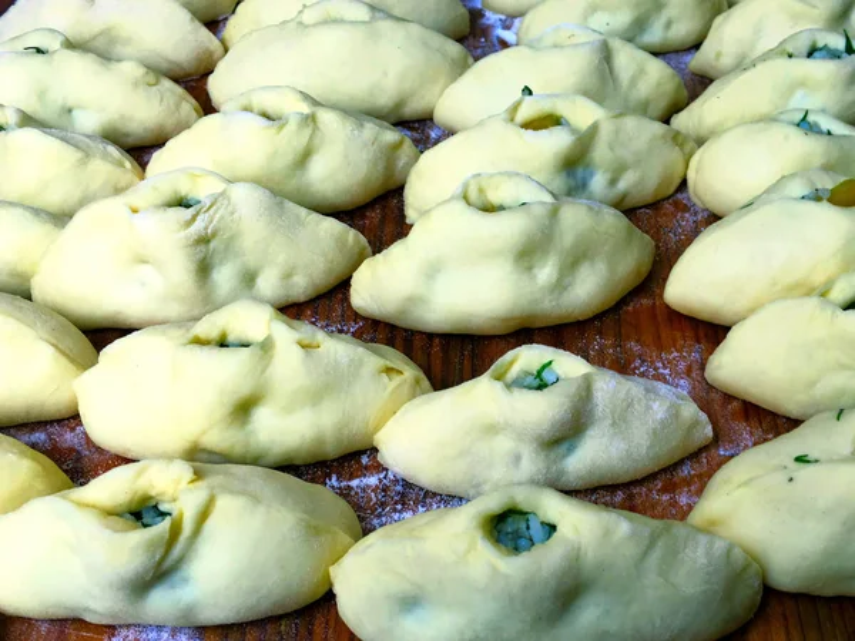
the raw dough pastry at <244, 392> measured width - 0.051 metres
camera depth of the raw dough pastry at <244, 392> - 0.483 metres
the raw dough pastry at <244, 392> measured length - 0.110 metres
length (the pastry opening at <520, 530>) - 0.018 metres
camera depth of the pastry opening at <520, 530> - 0.439 metres
